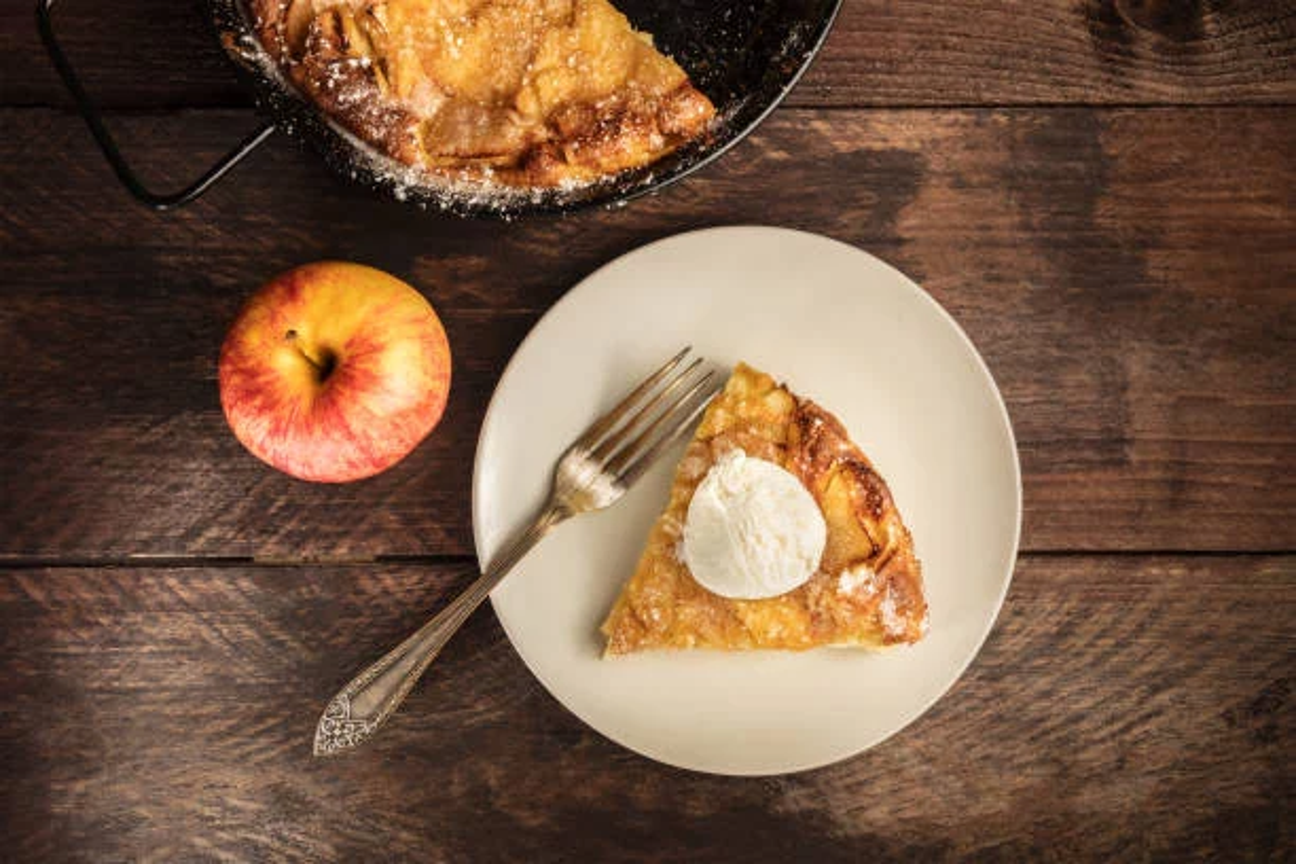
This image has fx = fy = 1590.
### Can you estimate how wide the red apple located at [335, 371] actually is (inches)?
2.9

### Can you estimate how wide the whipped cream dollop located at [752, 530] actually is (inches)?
1.8

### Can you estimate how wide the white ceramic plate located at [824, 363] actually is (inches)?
7.3

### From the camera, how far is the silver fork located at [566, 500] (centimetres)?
53.5

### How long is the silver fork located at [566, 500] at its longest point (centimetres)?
18.6

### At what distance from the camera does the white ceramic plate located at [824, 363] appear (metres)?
0.547

